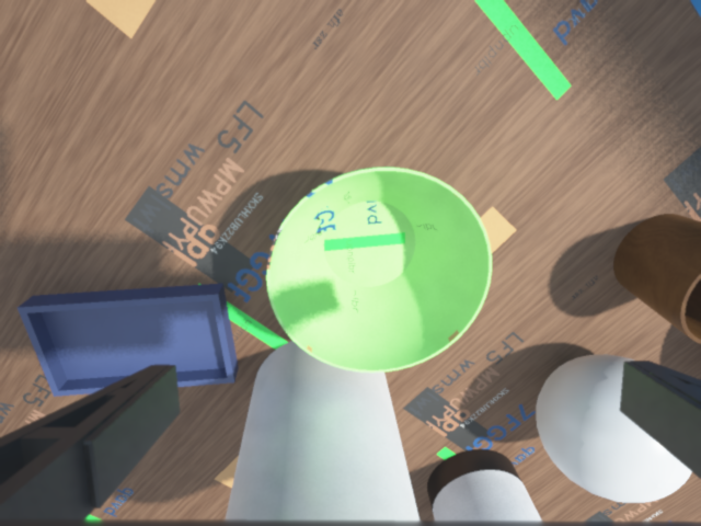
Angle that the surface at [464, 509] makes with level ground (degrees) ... 90 degrees
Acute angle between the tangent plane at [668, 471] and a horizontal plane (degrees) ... 10 degrees
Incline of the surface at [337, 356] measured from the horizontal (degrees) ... 79 degrees
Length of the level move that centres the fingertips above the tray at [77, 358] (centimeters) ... 11.5 cm
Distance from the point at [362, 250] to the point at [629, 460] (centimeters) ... 14.2 cm
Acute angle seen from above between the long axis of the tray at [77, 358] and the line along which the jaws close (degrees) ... 1 degree
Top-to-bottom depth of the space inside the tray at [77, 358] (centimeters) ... 0.8 cm
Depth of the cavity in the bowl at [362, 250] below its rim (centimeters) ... 3.6 cm
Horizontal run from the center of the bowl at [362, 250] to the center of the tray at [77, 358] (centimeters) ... 11.9 cm
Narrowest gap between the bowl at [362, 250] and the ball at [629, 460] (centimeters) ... 6.9 cm
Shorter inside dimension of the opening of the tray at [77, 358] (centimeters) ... 4.3 cm
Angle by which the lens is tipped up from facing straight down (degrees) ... 24 degrees
